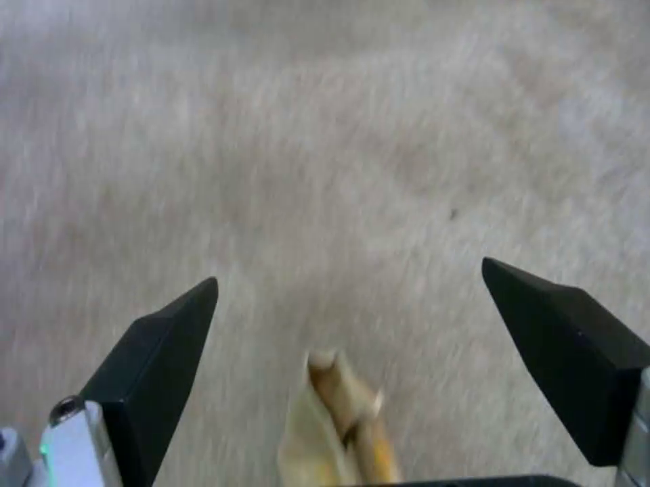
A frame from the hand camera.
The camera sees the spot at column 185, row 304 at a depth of 10.4 cm.
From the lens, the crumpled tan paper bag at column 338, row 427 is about 18.3 cm away.
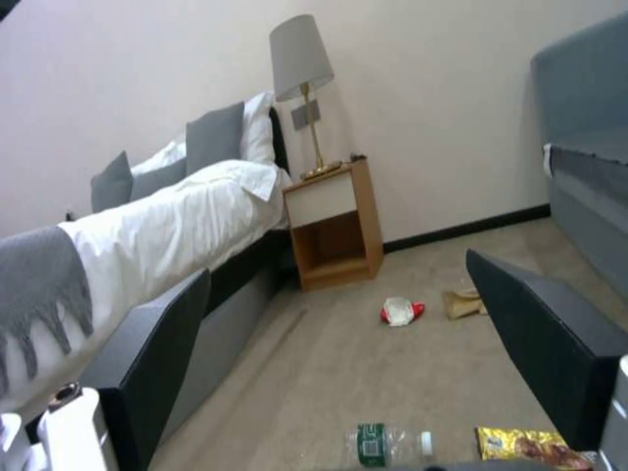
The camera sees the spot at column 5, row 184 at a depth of 308.6 cm.
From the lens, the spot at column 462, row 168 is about 164.5 cm away.
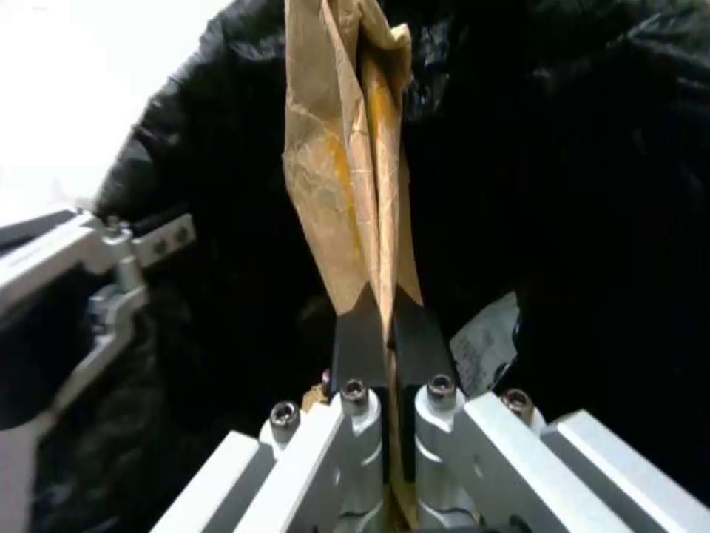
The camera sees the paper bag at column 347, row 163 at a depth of 13.0 cm.
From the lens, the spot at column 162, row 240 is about 18.4 cm away.
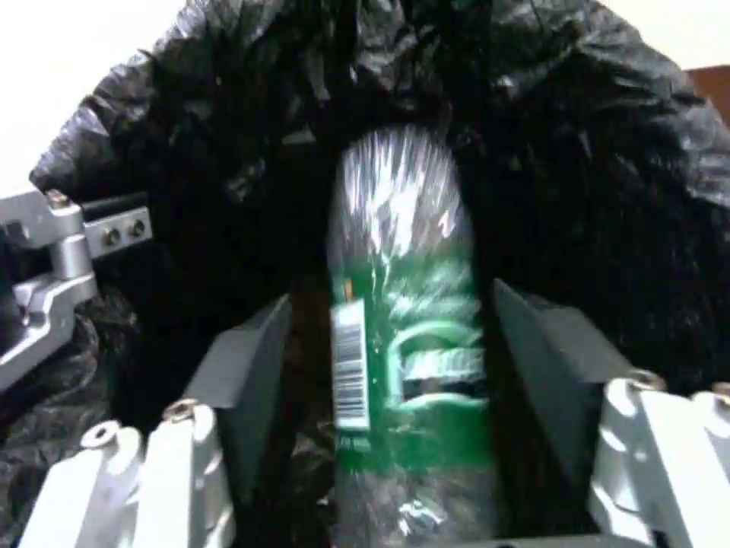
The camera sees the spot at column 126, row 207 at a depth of 16.4 cm.
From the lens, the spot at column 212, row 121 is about 16.9 cm away.
